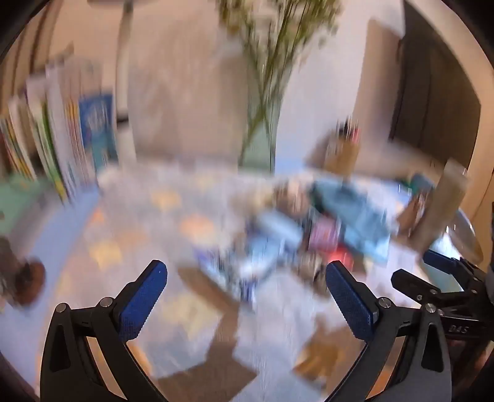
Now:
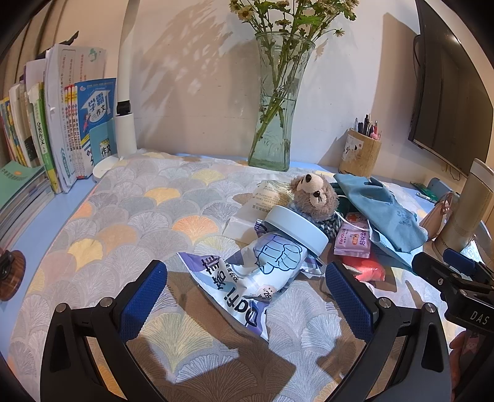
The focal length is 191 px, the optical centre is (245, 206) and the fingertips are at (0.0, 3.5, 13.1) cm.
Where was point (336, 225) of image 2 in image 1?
[311, 224]
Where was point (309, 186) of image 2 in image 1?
[287, 198]
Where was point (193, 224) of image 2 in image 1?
[194, 226]
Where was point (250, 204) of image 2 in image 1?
[241, 207]
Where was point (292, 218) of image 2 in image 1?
[273, 221]
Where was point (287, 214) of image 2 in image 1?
[270, 217]
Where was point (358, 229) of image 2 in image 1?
[329, 227]
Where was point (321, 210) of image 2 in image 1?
[298, 214]
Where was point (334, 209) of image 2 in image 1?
[308, 212]
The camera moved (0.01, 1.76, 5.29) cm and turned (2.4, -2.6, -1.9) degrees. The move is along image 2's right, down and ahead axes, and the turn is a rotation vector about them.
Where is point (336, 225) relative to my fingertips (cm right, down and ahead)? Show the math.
Match in image 1: (311, 224)
Lens distortion: too large to triangulate
Estimated depth ≈ 19.8 cm
Right of the camera ≈ 10.4 cm
Down from the camera ≈ 2.2 cm
Offset = (right, down, depth) − fingertips = (10.4, 2.2, 19.8) − (0.0, 3.5, 13.1) = (10.4, -1.3, 6.7) cm
Between the fingers? no
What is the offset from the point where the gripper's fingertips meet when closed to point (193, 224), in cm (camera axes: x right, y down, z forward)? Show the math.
Match in image 1: (194, 226)
Lens distortion: small
Corrected for the turn = (194, 226) rotated by (-2.4, 2.6, 1.9) degrees = (202, 232)
Disparity in x = 202 − 193 = 9 px, too small to triangulate
Estimated depth ≈ 22.9 cm
Right of the camera ≈ -6.4 cm
Down from the camera ≈ 2.2 cm
Offset = (right, down, depth) − fingertips = (-6.4, 2.2, 22.9) − (0.0, 3.5, 13.1) = (-6.4, -1.3, 9.8) cm
Between the fingers? no
